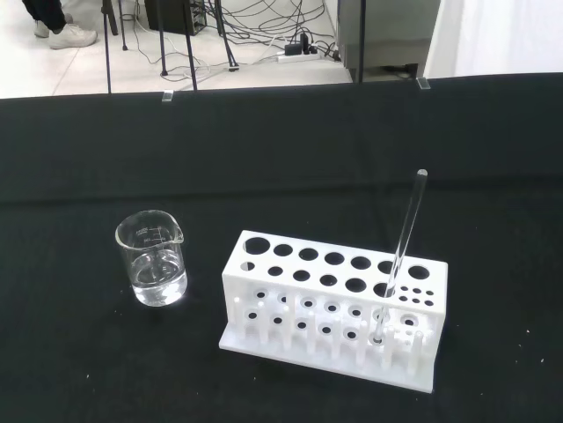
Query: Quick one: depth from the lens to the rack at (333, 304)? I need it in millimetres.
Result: about 558 millimetres
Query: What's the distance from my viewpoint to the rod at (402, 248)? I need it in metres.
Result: about 0.479 metres
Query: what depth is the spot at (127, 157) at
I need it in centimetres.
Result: about 88.8 centimetres
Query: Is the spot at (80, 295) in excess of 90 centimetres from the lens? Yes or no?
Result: no
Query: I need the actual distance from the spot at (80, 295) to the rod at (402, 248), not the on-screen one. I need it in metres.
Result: about 0.404 metres
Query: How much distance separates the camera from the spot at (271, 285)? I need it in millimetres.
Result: about 553 millimetres
